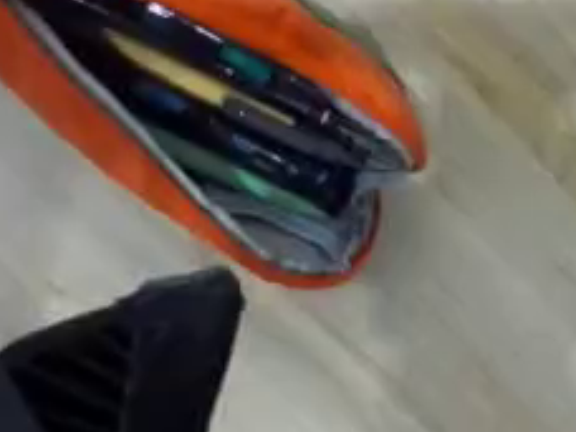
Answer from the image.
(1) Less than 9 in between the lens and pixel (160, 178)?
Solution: No
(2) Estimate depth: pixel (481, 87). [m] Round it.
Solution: 0.44 m
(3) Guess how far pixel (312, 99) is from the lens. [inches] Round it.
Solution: 16 in
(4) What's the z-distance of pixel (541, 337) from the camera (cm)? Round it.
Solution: 46 cm
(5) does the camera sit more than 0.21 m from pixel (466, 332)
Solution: Yes
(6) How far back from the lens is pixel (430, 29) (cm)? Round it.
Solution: 43 cm
